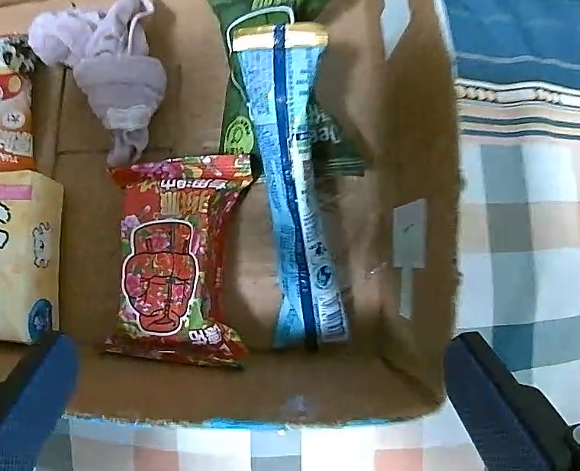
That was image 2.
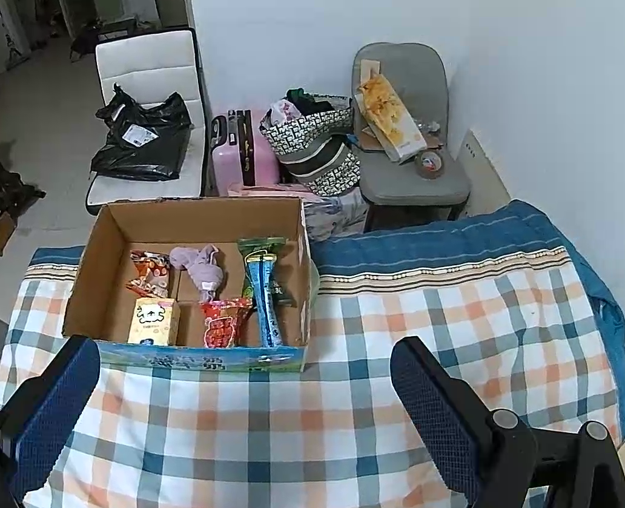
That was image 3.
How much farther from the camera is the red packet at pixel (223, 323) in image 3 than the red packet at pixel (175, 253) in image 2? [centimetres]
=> 29.8 centimeters
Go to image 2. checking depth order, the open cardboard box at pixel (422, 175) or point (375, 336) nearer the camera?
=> the open cardboard box at pixel (422, 175)
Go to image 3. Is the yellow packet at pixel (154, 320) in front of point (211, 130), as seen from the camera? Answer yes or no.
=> yes
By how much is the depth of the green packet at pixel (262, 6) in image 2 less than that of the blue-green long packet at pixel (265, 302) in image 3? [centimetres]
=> 30.1 centimeters
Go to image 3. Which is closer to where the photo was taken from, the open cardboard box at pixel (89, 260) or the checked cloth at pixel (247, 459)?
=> the checked cloth
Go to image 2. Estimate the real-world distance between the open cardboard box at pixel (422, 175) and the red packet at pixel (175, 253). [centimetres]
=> 12.3 centimeters
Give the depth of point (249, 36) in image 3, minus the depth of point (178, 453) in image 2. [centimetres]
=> 89.1 centimeters
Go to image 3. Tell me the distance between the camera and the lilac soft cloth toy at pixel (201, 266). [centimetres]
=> 57.5 centimeters
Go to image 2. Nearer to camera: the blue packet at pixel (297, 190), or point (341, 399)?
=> point (341, 399)
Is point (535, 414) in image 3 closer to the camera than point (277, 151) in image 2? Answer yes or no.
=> no
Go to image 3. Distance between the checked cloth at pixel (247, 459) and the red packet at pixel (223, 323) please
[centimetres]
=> 20.1 centimeters
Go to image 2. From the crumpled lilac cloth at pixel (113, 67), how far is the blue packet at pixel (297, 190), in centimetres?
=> 12.1 centimeters
